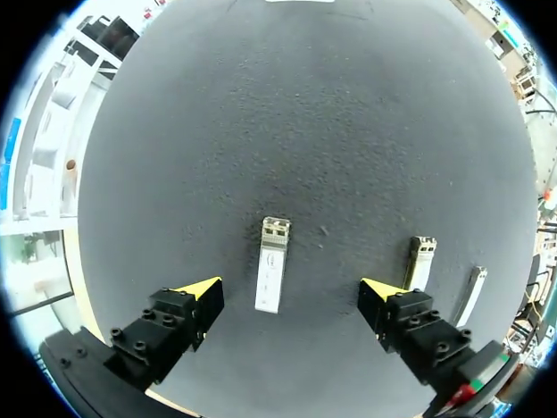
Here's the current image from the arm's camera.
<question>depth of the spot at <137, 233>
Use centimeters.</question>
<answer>11.6 centimeters</answer>
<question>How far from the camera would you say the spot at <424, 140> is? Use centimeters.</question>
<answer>9.2 centimeters</answer>
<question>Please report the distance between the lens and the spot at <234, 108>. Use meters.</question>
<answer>0.109 meters</answer>
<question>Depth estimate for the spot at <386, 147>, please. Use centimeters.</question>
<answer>9.6 centimeters</answer>
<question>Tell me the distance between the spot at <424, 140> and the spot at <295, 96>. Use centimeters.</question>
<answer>9.1 centimeters</answer>
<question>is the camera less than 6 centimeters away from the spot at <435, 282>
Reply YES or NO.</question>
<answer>NO</answer>
